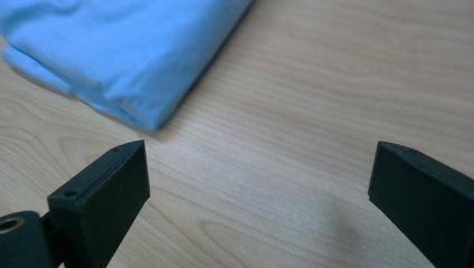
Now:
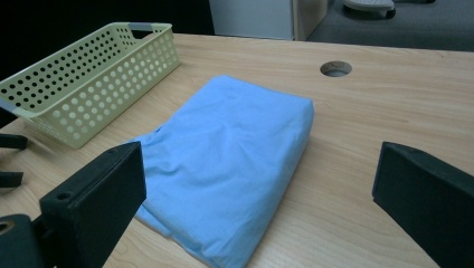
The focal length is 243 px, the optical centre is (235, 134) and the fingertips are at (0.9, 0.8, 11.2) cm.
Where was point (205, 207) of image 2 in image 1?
[108, 42]
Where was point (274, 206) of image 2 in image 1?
[211, 44]
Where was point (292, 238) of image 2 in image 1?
[235, 86]
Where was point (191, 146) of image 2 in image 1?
out of view
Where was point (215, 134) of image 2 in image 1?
out of view
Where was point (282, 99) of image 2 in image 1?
out of view
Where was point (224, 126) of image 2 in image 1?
out of view
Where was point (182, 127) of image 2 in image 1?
out of view
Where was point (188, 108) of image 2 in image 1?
out of view
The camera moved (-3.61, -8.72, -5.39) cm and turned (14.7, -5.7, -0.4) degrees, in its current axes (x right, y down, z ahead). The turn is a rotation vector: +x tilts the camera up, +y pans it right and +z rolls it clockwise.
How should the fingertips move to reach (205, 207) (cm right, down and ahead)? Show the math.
In image 1: (108, 42)
Lens distortion: small
Without the rotation = (108, 42) rotated by (-14.7, 5.7, 0.4) degrees = (144, 110)
Parallax in y = 110 - 207 = -97 px
Pixels from centre = 110 - 134 = -24 px
Depth = (focal length · move down - pixels from centre · move ahead) / parallax = (243 · (-8.72) - (-24) · (-5.39)) / (-97) = (-2118.96 - 129.36) / (-97) = -2248.32 / (-97) = 23.2 cm
Right of the camera = (x - centre x) · depth / focal length = (205 - 235) · 23.2 / 243 = -2.9 cm
Down from the camera = (y - centre y) · depth / focal length = (207 - 134) · 23.2 / 243 = 7.0 cm
From the fingertips = (right, down, depth) - fingertips = (-2.9, 7.0, 23.2) - (0.9, 0.8, 11.2) = (-3.8, 6.2, 12.0) cm
Would closing now pinch that exact spot? no
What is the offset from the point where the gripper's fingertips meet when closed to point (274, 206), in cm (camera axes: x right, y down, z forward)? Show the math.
In image 1: (211, 44)
Lens distortion: small
Without the rotation = (211, 44) rotated by (-14.7, 5.7, 0.4) degrees = (236, 110)
Parallax in y = 110 - 206 = -96 px
Pixels from centre = 110 - 134 = -24 px
Depth = (focal length · move down - pixels from centre · move ahead) / parallax = (243 · (-8.72) - (-24) · (-5.39)) / (-96) = (-2118.96 - 129.36) / (-96) = -2248.32 / (-96) = 23.4 cm
Right of the camera = (x - centre x) · depth / focal length = (274 - 235) · 23.4 / 243 = 3.8 cm
Down from the camera = (y - centre y) · depth / focal length = (206 - 134) · 23.4 / 243 = 6.9 cm
From the fingertips = (right, down, depth) - fingertips = (3.8, 6.9, 23.4) - (0.9, 0.8, 11.2) = (2.9, 6.1, 12.2) cm
Would closing now pinch that exact spot? no
